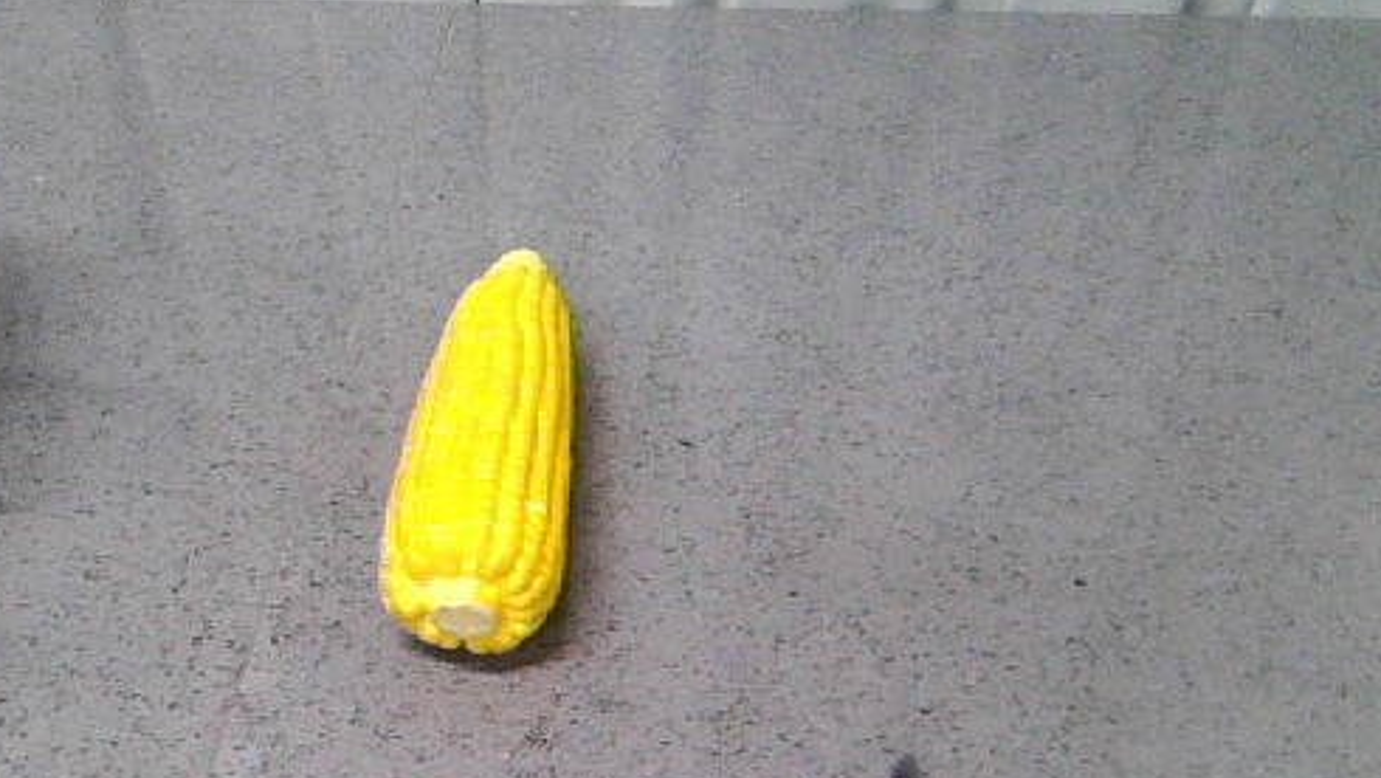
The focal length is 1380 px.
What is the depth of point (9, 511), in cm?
44.1
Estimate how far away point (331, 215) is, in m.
0.574
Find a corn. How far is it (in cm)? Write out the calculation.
Position in the image: (480, 497)
Edge pixels: (407, 442), (570, 458)
Apparent size = √((570 - 407)² + (458 - 442)²) = 164 px
True size ≈ 4.8 cm
Distance from the camera = focal length × true size / apparent size = 1380 × 4.8 / 164 = 40.4 cm
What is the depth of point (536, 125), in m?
0.629
